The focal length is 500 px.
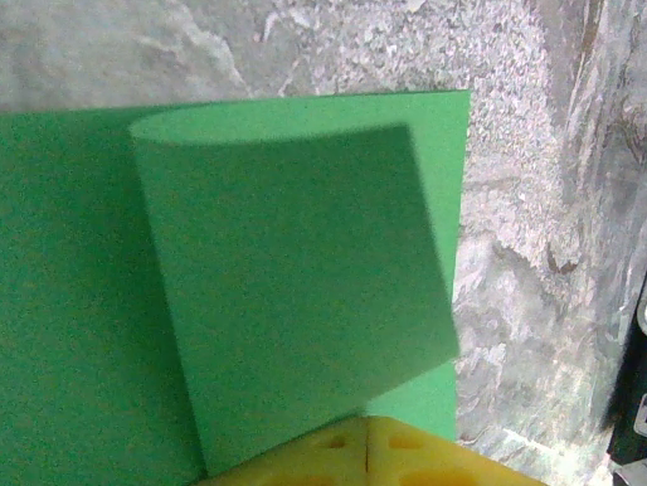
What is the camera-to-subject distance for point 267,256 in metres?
0.06

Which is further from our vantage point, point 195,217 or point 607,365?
point 607,365

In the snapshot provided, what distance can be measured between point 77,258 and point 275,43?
3.4 centimetres

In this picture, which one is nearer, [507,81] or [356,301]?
[356,301]

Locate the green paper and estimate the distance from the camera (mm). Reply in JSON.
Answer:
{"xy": [48, 335], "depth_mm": 48}

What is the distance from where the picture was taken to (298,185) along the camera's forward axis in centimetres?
6.4

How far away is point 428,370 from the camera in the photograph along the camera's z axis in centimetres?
9.9

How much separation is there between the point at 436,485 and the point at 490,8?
88 mm

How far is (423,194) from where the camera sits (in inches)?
3.33

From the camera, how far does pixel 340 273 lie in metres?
0.07

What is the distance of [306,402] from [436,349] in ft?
0.12

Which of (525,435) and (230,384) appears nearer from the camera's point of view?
(230,384)

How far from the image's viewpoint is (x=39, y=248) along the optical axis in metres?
0.05

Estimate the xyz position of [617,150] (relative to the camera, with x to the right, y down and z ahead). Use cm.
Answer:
(11.6, -3.7, 18.8)

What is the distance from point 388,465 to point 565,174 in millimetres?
117

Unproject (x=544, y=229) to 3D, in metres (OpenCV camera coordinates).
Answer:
(0.067, -0.004, 0.147)

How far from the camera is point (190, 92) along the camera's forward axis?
0.06 meters

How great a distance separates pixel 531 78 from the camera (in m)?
0.12
